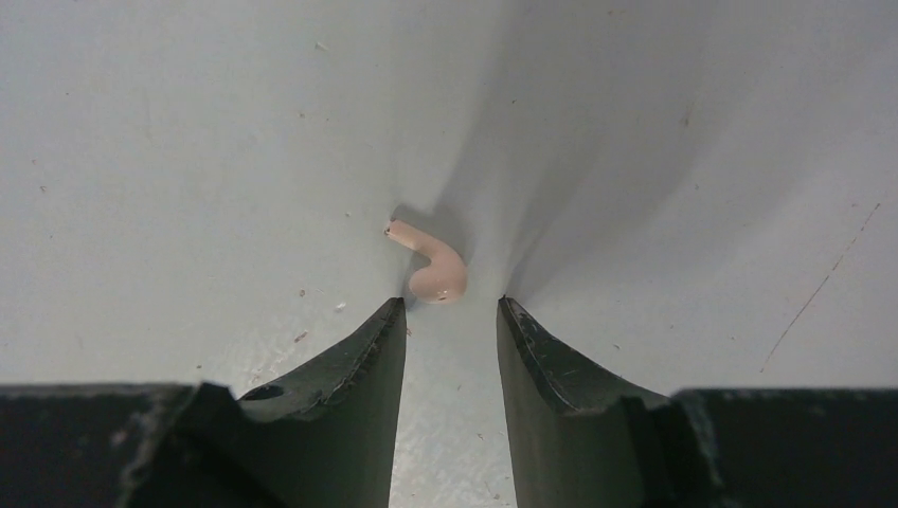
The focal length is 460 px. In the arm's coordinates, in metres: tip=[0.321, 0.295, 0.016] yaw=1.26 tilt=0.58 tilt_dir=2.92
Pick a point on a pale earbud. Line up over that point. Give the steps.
Pale earbud: pixel (437, 285)
Spot straight below the gripper: (451, 305)
Gap right in the picture ≈ -0.005 m
Gap up in the picture ≈ 0.008 m
Picture right, in the arm's axes = (cos(yaw), sin(yaw)) = (cos(1.26), sin(1.26)) = (0.306, 0.952)
Picture up, in the arm's axes = (-sin(yaw), cos(yaw)) = (-0.952, 0.306)
Move = gap right × picture right + gap up × picture up = -0.005 × (0.306, 0.952) + 0.008 × (-0.952, 0.306) = (-0.009, -0.002) m
New position = tip + move = (0.321, 0.295) + (-0.009, -0.002) = (0.312, 0.293) m
Distance to move = √((-0.009)² + (-0.002)²) = 0.009 m
Lined up already (within 0.02 m)? 0.009 < 0.02, so yes
